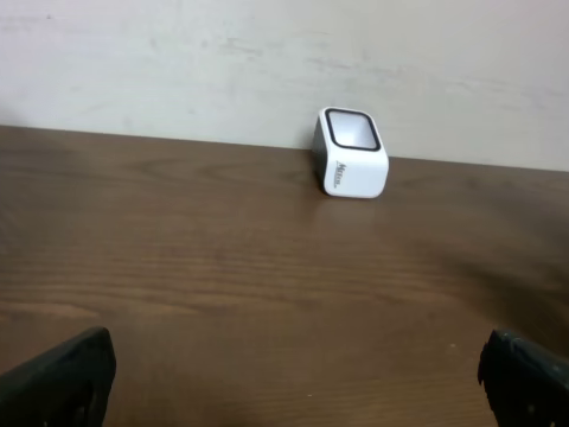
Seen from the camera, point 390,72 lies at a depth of 60.1 centimetres.
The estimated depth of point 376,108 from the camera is 63.1 centimetres.
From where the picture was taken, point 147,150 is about 55.3 centimetres away.
